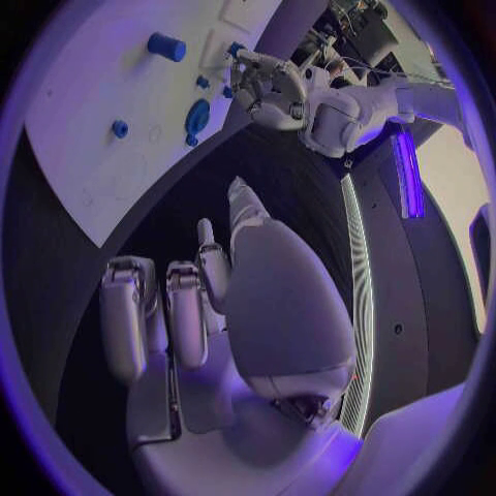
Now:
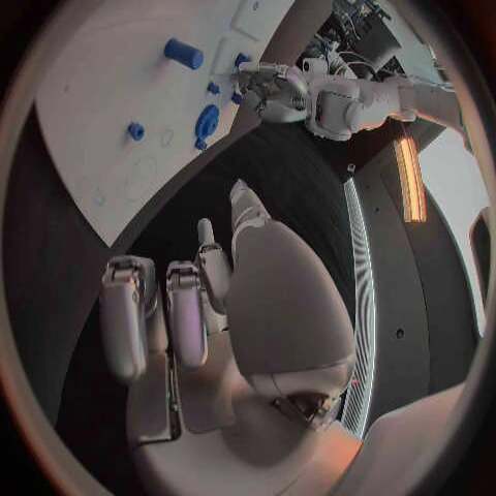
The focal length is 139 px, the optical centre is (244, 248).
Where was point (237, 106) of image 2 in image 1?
[229, 101]
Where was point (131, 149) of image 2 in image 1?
[117, 147]
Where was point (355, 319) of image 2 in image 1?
[353, 319]
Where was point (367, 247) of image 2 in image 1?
[365, 246]
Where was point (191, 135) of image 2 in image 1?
[181, 131]
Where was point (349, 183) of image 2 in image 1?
[346, 179]
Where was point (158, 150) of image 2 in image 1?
[146, 147]
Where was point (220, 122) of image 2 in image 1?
[211, 117]
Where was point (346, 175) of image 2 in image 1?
[343, 171]
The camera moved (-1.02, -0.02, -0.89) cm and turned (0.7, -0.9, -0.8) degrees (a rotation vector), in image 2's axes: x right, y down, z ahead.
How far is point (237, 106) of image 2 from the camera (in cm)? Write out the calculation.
Match in image 1: (229, 101)
Lens distortion: small
Corrected for the turn = (229, 101) rotated by (-0.7, 0.9, 0.8) degrees = (233, 105)
Parallax in x = 233 − 237 = -4 px, too small to triangulate
Depth ≈ 29.7 cm
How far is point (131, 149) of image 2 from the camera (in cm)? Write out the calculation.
Match in image 1: (117, 147)
Lens distortion: too large to triangulate
Depth ≈ 11.5 cm
